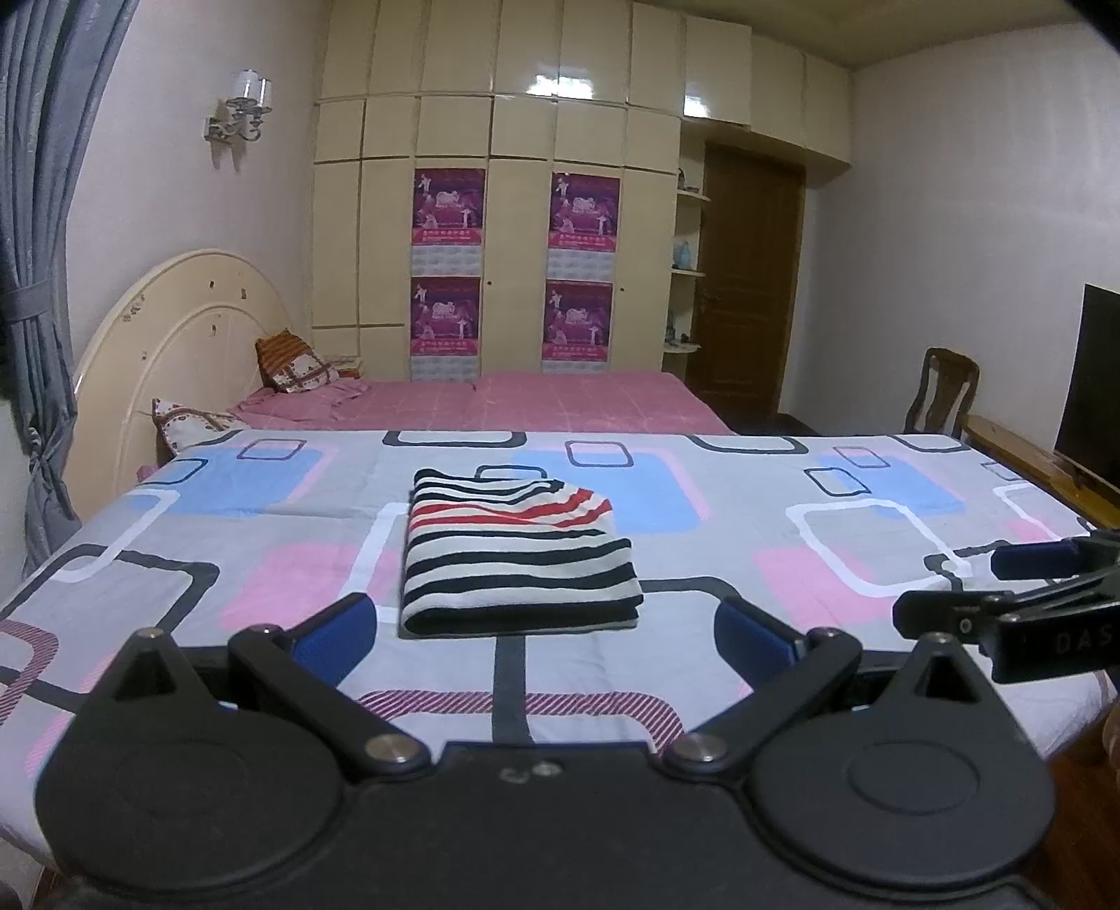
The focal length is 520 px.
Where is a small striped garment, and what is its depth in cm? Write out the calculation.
Location: (518, 552)
Edges: (402, 554), (632, 547)
Apparent span = √((632 - 402)² + (554 - 547)²) = 230 px
Actual span ≈ 23.3 cm
Depth = focal length · actual span / apparent span = 520 · 23.3 / 230 = 52.7 cm
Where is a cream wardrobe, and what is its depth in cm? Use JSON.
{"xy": [505, 232], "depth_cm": 268.4}
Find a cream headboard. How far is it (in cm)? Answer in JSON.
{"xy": [167, 349], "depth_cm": 124.2}
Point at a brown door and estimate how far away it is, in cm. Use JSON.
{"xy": [749, 279], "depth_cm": 340.2}
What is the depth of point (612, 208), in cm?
269.6
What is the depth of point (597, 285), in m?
2.880
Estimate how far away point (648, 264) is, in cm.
286.4
